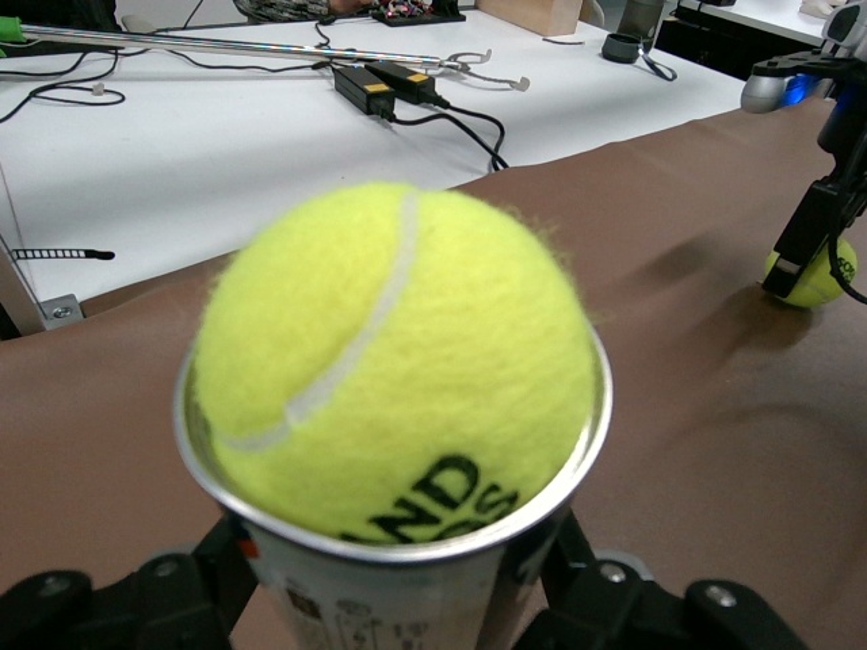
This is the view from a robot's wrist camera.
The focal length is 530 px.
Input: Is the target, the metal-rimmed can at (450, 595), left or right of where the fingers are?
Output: Right
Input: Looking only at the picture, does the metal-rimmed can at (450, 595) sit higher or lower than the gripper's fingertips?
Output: Lower
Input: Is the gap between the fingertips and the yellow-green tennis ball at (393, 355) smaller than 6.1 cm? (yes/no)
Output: No
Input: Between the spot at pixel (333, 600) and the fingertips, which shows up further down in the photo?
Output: The spot at pixel (333, 600)
